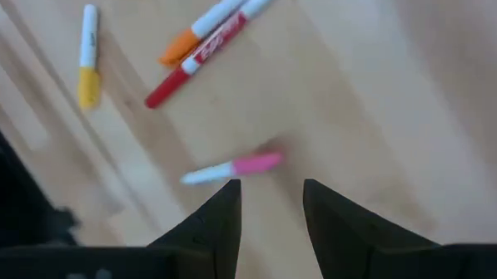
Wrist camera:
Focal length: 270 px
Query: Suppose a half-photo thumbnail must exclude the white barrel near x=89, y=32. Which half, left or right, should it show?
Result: right
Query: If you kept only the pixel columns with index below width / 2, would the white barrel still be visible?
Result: yes
